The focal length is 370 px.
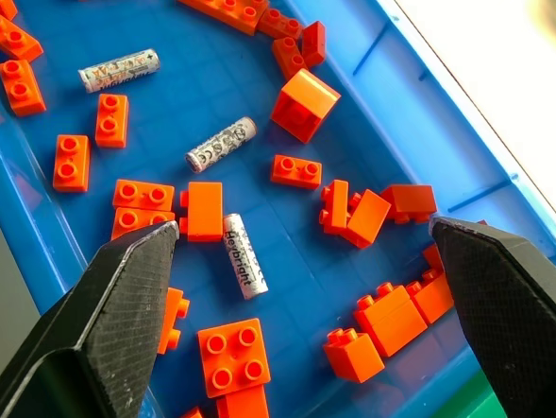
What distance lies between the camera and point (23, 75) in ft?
0.67

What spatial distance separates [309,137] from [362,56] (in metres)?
0.07

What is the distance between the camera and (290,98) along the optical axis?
8.56 inches

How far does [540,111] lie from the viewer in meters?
0.32

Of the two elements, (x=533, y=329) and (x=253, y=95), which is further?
(x=253, y=95)

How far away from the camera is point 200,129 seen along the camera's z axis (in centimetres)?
22.9

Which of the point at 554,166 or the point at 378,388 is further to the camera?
the point at 554,166

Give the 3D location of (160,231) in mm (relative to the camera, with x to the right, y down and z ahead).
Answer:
(-29, 5, 92)

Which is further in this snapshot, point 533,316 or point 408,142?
point 408,142

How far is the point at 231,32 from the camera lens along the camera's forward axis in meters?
0.26

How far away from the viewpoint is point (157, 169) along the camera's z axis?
0.701ft

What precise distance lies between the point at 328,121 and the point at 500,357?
0.20 metres

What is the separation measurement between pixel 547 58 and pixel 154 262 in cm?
40.5

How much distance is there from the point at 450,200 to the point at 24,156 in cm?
24.9

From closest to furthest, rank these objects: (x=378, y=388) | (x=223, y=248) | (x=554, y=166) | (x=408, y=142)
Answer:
(x=378, y=388), (x=223, y=248), (x=408, y=142), (x=554, y=166)

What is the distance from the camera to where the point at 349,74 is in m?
0.26

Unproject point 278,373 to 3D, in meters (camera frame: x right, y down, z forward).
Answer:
(0.001, 0.084, 0.192)

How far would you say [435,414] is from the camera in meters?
0.15

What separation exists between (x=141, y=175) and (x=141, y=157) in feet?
0.04

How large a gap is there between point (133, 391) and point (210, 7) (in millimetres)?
251

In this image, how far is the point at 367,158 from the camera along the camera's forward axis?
248 mm

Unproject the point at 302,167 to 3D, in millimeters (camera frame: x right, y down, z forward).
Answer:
(15, -25, 223)

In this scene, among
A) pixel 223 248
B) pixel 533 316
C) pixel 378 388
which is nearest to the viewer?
pixel 533 316
